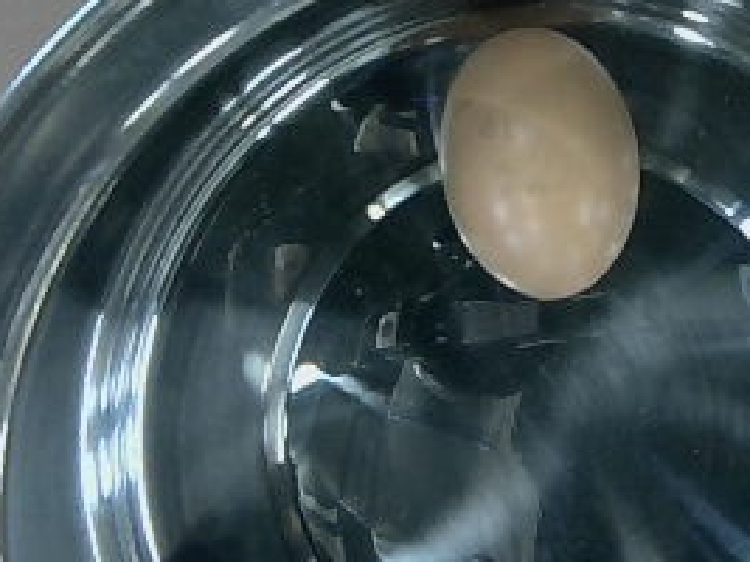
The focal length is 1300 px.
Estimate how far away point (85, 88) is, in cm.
21.8
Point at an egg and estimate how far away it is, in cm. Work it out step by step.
Position in the image: (537, 130)
Endpoints: (540, 29), (540, 299)
Apparent span = 299 − 29 = 270 px
Physical span ≈ 5.8 cm
Depth = focal length × physical span ÷ apparent span = 1300 × 5.8 ÷ 270 = 27.9 cm
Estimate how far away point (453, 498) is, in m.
0.308
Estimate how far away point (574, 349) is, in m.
0.311
